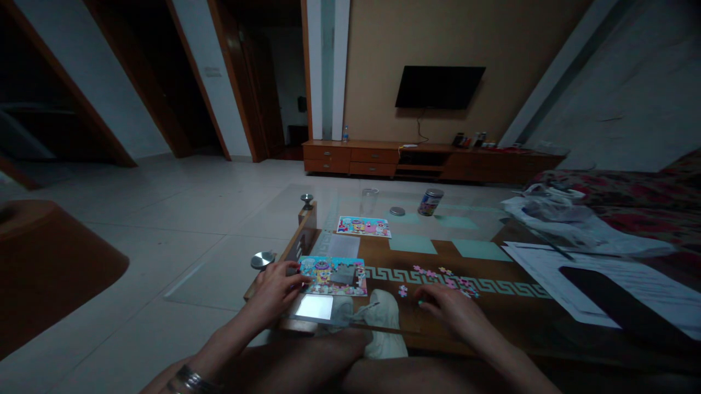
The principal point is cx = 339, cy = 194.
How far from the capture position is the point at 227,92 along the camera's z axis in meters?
1.75

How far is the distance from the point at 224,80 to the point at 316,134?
1.06 m

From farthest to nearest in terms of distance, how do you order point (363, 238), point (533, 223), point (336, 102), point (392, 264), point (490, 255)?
point (336, 102) > point (363, 238) > point (392, 264) > point (533, 223) > point (490, 255)

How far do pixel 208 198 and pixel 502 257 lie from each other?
5.790 ft

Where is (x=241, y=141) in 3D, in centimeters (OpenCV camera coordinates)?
(-122.0, -88.6, 213.4)

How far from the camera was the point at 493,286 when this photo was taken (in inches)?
14.30

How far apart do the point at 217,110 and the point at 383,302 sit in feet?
8.60

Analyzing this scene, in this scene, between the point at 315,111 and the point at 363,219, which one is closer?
the point at 363,219

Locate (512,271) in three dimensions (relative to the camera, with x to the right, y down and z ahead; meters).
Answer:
(0.658, 0.386, 0.647)

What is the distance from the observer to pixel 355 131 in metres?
1.83

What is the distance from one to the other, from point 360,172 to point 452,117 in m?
1.19

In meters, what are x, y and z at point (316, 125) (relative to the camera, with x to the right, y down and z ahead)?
(-0.237, -0.986, 1.828)

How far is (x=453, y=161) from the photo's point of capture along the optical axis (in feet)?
5.57

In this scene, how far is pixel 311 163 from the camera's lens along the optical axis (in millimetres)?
1771

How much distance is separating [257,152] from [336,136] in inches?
46.14

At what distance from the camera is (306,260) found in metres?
0.40

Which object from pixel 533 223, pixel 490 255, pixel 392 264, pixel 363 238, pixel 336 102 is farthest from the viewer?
pixel 336 102

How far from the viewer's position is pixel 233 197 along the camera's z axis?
1.42m

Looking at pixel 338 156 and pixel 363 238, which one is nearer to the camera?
pixel 363 238

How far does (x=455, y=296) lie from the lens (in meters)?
0.27

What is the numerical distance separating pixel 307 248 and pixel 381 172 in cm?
135.7

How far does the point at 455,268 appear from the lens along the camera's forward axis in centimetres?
70.2

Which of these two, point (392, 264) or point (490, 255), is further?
point (392, 264)
